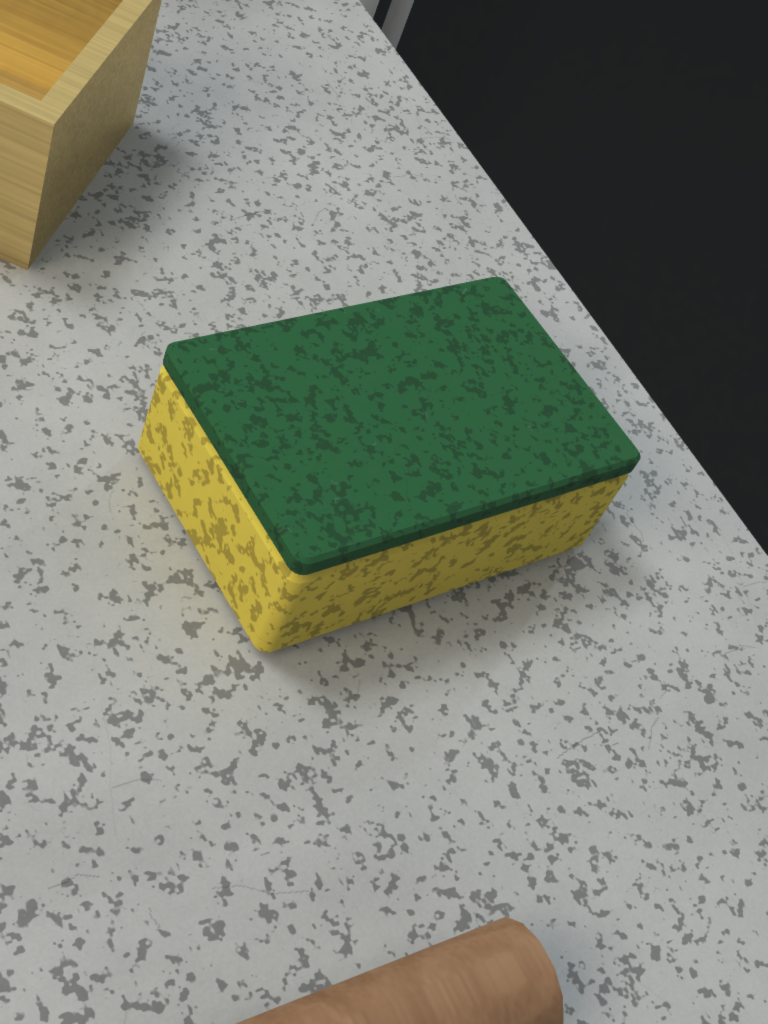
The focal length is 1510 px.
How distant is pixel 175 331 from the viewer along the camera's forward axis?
15.41 inches

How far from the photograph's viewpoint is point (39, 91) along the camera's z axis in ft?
1.409

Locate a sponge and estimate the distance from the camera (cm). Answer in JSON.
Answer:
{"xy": [378, 455], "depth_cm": 33.5}

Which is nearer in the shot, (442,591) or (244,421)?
(244,421)

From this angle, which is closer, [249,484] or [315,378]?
[249,484]

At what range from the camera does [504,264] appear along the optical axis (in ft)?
1.483

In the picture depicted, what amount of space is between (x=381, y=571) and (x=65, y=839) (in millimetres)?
89

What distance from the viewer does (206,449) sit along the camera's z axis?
0.331 meters

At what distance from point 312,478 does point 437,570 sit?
4.3 centimetres

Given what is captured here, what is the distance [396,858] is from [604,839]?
0.050 metres

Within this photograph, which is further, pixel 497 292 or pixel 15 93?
pixel 497 292

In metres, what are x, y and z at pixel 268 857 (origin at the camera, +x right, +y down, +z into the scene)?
(-0.024, 0.070, 0.307)

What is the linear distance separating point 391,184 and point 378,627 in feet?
0.545

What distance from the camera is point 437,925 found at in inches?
12.17

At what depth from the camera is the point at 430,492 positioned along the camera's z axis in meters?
0.333

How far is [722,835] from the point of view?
346mm

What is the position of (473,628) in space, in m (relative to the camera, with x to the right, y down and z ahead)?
(0.021, 0.028, 0.361)

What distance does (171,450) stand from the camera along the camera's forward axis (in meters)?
0.345
